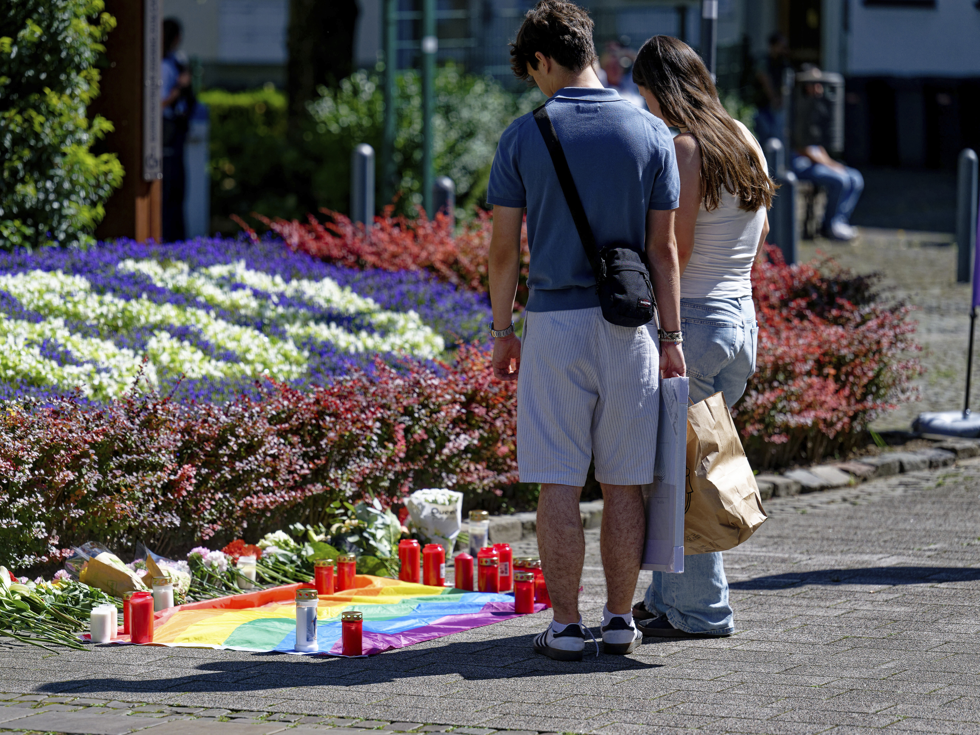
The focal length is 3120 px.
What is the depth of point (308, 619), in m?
10.219
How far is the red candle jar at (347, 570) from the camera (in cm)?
1205.5
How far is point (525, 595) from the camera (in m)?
11.328
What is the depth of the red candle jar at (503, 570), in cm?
1210.9
